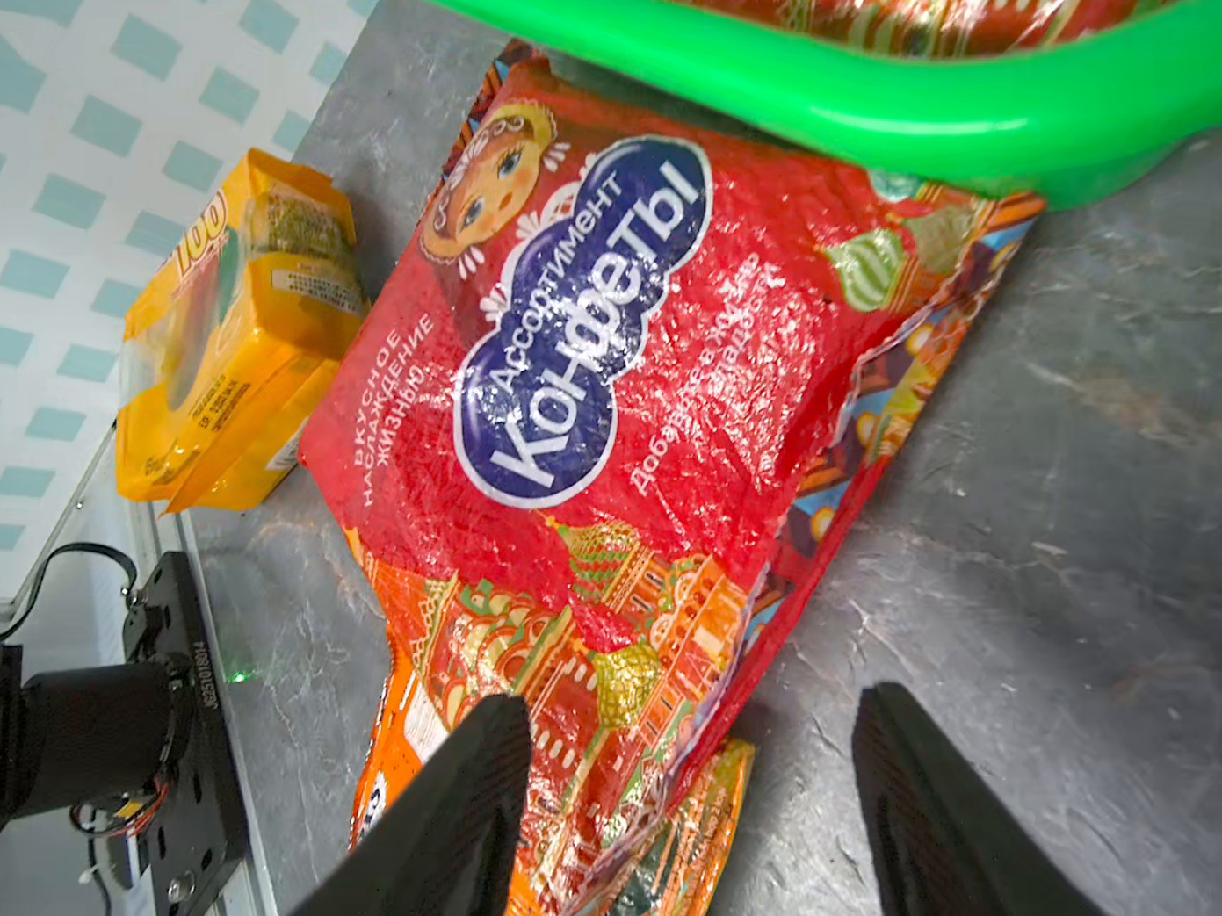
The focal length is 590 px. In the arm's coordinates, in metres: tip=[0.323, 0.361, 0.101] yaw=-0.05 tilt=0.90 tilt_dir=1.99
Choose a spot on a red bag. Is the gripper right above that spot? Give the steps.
Red bag: at (654, 349)
Spot straight below the gripper: (846, 686)
Error right in the picture ≈ -0.034 m
Error up in the picture ≈ 0.084 m
Picture right, in the arm's axes = (cos(yaw), sin(yaw)) = (cos(-0.05), sin(-0.05)) = (0.999, -0.050)
Picture up, in the arm's axes = (-sin(yaw), cos(yaw)) = (0.050, 0.999)
Move = error right × picture right + error up × picture up = -0.034 × (0.999, -0.050) + 0.084 × (0.050, 0.999) = (-0.030, 0.086) m
Target = tip + move = (0.323, 0.361) + (-0.030, 0.086) = (0.293, 0.447) m
Distance to move = √((-0.030)² + 0.086²) = 0.091 m
Lined up (within 0.02 m)? 0.091 ≥ 0.02, so no
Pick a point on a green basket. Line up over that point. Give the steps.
Green basket: at (1064, 119)
Spot straight below the gripper: (846, 686)
Error right in the picture ≈ 0.064 m
Error up in the picture ≈ 0.083 m
Picture right, in the arm's axes = (cos(yaw), sin(yaw)) = (cos(-0.05), sin(-0.05)) = (0.999, -0.050)
Picture up, in the arm's axes = (-sin(yaw), cos(yaw)) = (0.050, 0.999)
Move = error right × picture right + error up × picture up = 0.064 × (0.999, -0.050) + 0.083 × (0.050, 0.999) = (0.068, 0.080) m
Target = tip + move = (0.323, 0.361) + (0.068, 0.080) = (0.391, 0.441) m
Distance to move = √(0.068² + 0.080²) = 0.105 m
Already lined up (within 0.02 m)? 0.105 ≥ 0.02, so no
